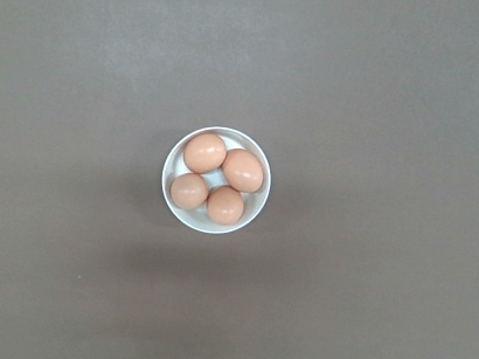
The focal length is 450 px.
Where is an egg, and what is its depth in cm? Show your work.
Location: (205, 151)
Edge pixels: (184, 153), (226, 153)
Apparent size = 226 - 184 = 42 px
Real size ~ 4.6 cm
Distance from the camera = focal length * real size / apparent size = 450 * 4.6 / 42 = 49.3 cm
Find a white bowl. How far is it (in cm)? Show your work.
Location: (198, 220)
Edge pixels: (178, 218), (254, 142)
Apparent size = sqrt((254 - 178)**2 + (218 - 142)**2) = 107 px
Real size ~ 11.9 cm
Distance from the camera = focal length * real size / apparent size = 450 * 11.9 / 107 = 50.0 cm
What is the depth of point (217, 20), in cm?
50.0
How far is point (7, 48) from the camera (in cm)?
50.9
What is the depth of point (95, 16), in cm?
50.0
